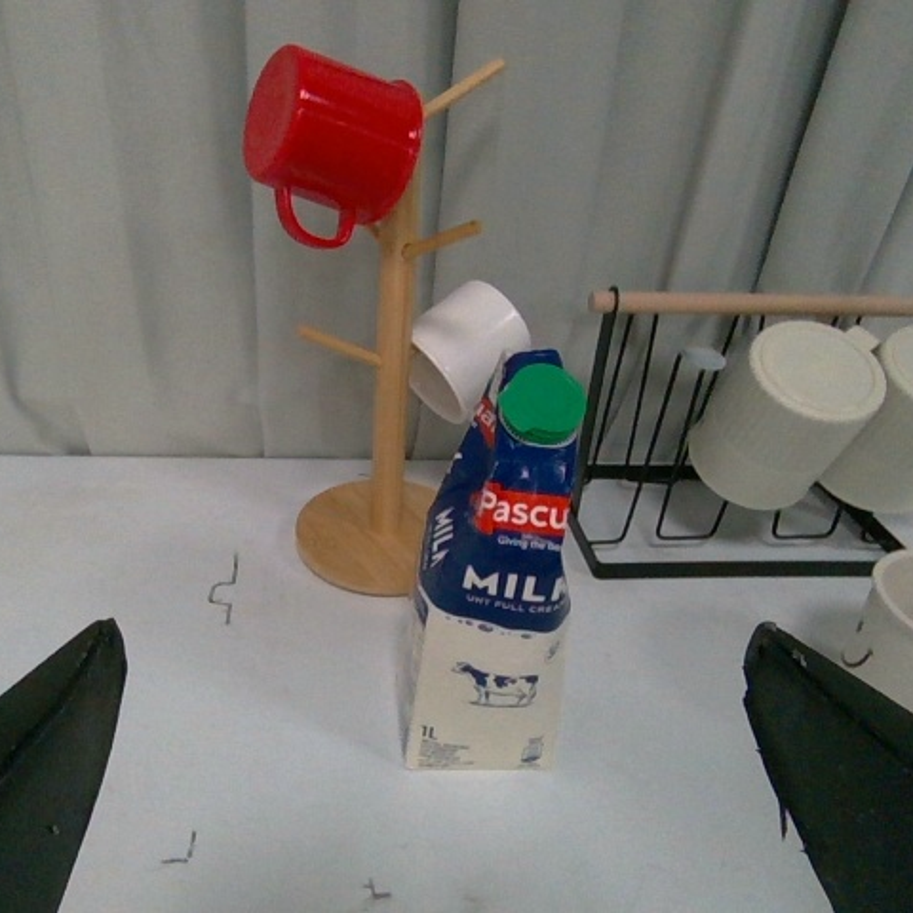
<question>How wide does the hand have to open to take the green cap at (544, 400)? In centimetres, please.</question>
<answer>About 3.1 cm.</answer>
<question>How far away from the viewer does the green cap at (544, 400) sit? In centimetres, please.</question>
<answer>About 28.6 cm.</answer>
